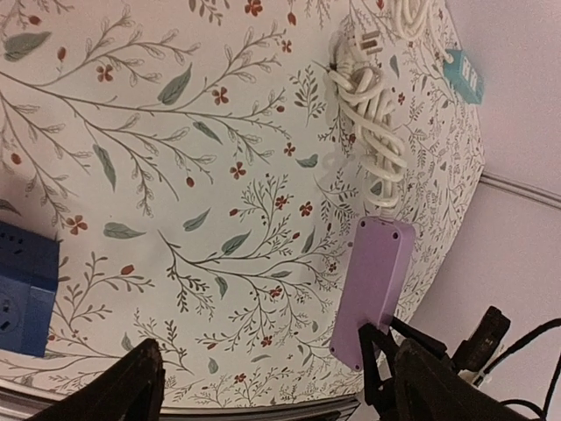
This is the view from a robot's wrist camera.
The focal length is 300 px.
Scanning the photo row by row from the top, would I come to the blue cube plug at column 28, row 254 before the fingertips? Yes.
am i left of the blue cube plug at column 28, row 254 No.
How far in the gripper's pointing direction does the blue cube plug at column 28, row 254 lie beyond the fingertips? ~1.7 inches.
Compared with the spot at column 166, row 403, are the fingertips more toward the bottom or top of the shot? Top.
